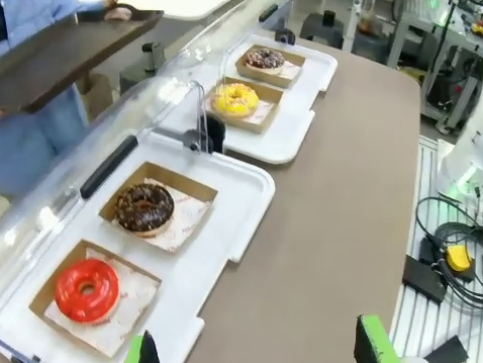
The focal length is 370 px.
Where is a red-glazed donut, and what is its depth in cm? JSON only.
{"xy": [86, 295], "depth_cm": 45.3}
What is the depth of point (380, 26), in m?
2.239
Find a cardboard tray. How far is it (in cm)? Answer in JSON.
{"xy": [297, 59], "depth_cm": 84.5}
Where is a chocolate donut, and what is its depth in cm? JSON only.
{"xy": [145, 205], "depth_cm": 54.5}
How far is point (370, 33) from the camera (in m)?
2.203
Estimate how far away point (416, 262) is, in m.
0.693
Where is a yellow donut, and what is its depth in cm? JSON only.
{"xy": [234, 99], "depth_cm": 70.6}
